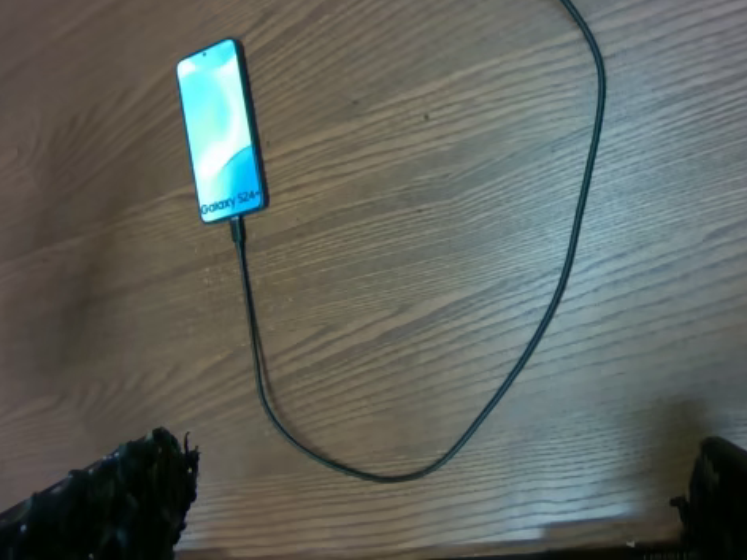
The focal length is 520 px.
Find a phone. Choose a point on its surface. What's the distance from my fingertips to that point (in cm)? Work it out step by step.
Where the fingertips would meet: pixel (443, 461), depth ≈ 9.5 cm
Phone: pixel (214, 89), depth ≈ 46.8 cm
Forward = object depth − fingertip depth = 46.8 − 9.5 = 37.3 cm
Right of the fingertips ≈ -21.0 cm
Down from the fingertips ≈ -20.2 cm
Distance = √(forward² + right² + down²) = √(37.3² + (-21.0)² + (-20.2)²) = 47.3 cm
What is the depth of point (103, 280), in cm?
53.9
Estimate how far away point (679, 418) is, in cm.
34.8
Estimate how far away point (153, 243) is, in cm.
51.2
